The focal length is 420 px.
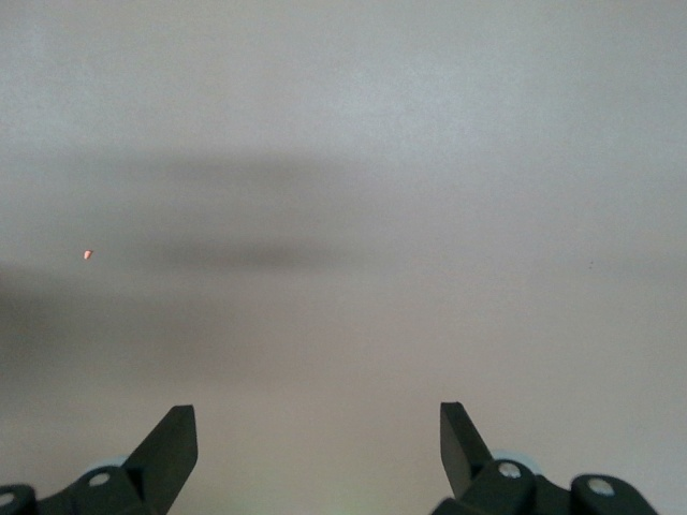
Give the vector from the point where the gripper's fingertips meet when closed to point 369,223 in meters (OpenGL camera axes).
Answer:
(0.040, 0.104, -0.356)

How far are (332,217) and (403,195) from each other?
0.299ft

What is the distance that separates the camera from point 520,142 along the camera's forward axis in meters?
0.494

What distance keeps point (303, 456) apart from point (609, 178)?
1.857 ft

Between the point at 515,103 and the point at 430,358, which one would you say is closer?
the point at 515,103

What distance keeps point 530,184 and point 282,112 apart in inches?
12.27

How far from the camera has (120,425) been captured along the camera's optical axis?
1.969 ft

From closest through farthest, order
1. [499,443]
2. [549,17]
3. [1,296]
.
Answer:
[549,17]
[1,296]
[499,443]

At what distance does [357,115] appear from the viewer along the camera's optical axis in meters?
0.483

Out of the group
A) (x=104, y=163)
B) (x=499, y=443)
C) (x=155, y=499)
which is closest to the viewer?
(x=155, y=499)

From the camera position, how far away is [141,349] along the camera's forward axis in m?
0.566

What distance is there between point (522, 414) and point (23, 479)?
754 millimetres

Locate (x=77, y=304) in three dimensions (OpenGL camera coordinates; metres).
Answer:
(-0.356, -0.060, -0.546)

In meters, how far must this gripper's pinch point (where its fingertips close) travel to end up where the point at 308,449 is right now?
0.507

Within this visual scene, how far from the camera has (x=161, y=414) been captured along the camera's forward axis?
1.955 feet

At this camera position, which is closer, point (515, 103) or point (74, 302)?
point (515, 103)

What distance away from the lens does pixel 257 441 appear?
61.2 cm

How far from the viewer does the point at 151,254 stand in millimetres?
528

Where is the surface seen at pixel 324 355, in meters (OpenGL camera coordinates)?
(-0.030, -0.133, -0.572)

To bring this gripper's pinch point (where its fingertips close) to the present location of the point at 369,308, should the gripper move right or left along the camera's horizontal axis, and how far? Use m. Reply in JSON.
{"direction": "right", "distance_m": 0.042}

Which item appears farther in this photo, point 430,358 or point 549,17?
point 430,358

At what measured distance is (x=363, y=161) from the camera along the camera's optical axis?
0.498 meters

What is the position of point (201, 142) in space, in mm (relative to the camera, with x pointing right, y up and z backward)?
(-171, 138, -489)

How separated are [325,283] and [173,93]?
0.948 feet

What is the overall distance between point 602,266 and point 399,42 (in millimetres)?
383

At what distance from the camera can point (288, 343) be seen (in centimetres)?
56.6

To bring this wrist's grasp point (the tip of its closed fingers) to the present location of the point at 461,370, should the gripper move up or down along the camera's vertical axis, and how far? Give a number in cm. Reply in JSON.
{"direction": "down", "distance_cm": 9.7}
